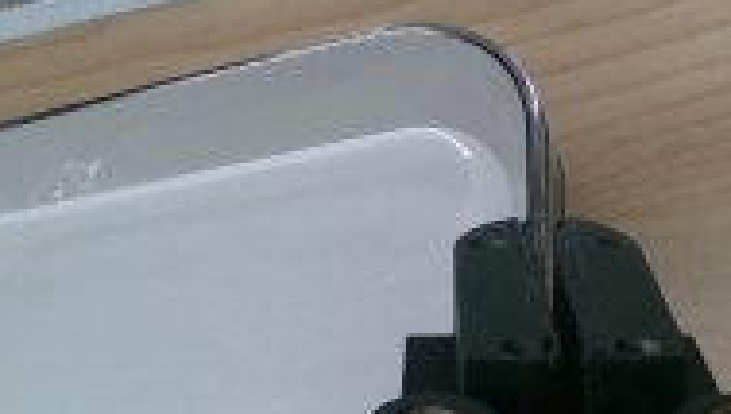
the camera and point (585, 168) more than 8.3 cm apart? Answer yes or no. yes
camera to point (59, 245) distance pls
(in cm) 19.8 cm
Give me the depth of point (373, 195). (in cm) 16.8 cm
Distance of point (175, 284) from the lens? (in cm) 17.8 cm
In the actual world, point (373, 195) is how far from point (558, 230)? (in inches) 2.7 in
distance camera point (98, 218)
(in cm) 19.8 cm
